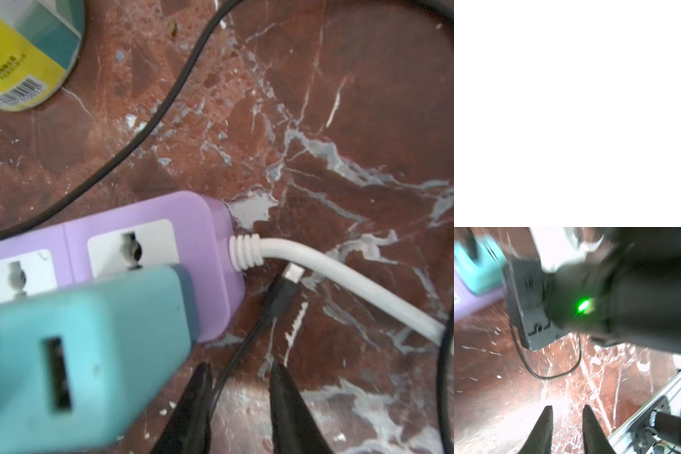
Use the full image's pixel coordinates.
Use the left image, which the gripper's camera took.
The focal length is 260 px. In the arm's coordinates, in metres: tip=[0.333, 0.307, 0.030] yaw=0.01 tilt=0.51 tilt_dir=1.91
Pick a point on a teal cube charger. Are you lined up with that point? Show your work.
Teal cube charger: pixel (104, 334)
Going straight down, the gripper lands at: (247, 350)
Gap right in the image: about -0.015 m
Gap up in the image: about 0.032 m
Image right, in the arm's axes = (cos(yaw), sin(yaw)) = (cos(0.01), sin(0.01)) = (1.000, 0.010)
Image up, in the arm's axes = (-sin(yaw), cos(yaw)) = (-0.010, 1.000)
Move = gap right * image right + gap up * image up = -0.015 * (1.000, 0.010) + 0.032 * (-0.010, 1.000) = (-0.015, 0.032) m
New position = tip + move = (0.333, 0.307) + (-0.015, 0.032) = (0.318, 0.339) m
Distance to move = sqrt((-0.015)^2 + 0.032^2) = 0.035 m
Lined up (within 0.02 m)? 0.035 >= 0.02, so no
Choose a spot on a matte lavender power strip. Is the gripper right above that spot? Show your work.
Matte lavender power strip: pixel (189, 235)
Going straight down, the gripper lands at: (247, 350)
Gap right in the image: about -0.017 m
Gap up in the image: about 0.048 m
Image right, in the arm's axes = (cos(yaw), sin(yaw)) = (cos(0.01), sin(0.01)) = (1.000, 0.010)
Image up, in the arm's axes = (-sin(yaw), cos(yaw)) = (-0.010, 1.000)
Move = gap right * image right + gap up * image up = -0.017 * (1.000, 0.010) + 0.048 * (-0.010, 1.000) = (-0.017, 0.048) m
New position = tip + move = (0.333, 0.307) + (-0.017, 0.048) = (0.316, 0.355) m
Distance to move = sqrt((-0.017)^2 + 0.048^2) = 0.051 m
Lined up (within 0.02 m)? 0.051 >= 0.02, so no
